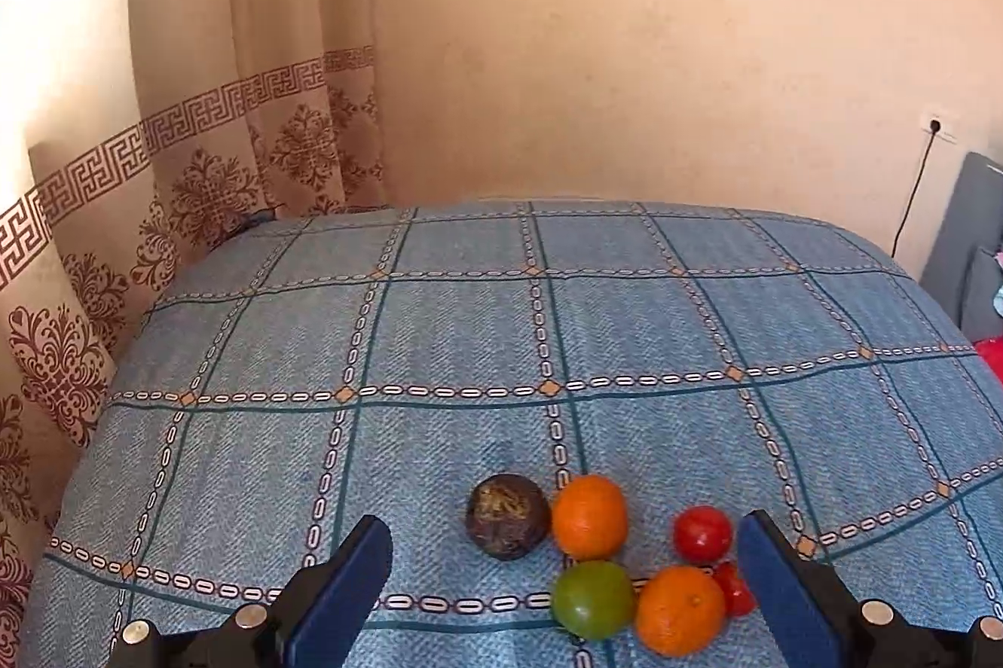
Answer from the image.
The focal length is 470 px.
How far should the jaws open to grab the dark brown wrinkled fruit in cm?
Answer: 3.9
Is the orange at (683, 611) or is the blue checked bedspread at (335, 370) the farther one from the camera?
Answer: blue checked bedspread
How far away does the dark brown wrinkled fruit sit from the point where this was shot in cm?
Answer: 19.9
